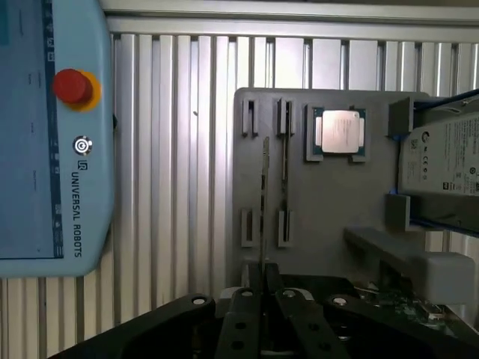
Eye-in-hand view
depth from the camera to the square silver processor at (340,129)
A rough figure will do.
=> Around 29 cm.
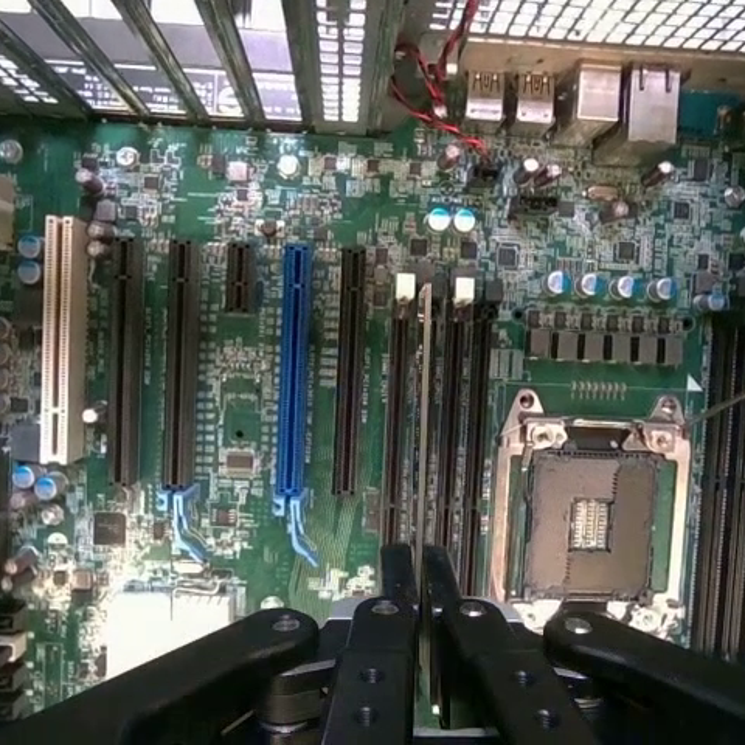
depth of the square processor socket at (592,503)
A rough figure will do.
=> Around 23 cm.
